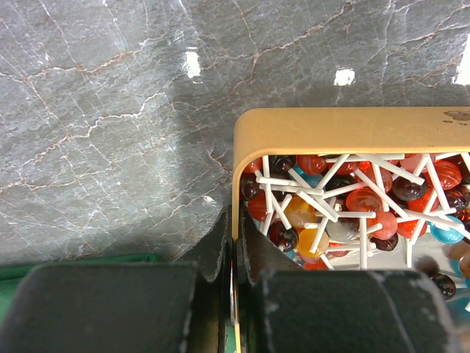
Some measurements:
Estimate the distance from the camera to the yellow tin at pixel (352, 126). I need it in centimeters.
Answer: 10.8 centimetres
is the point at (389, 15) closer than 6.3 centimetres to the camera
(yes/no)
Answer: No
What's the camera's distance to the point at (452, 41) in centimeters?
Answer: 11.9 centimetres
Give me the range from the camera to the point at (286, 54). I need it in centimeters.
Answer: 12.0 centimetres
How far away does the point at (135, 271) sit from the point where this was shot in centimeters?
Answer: 3.4 centimetres
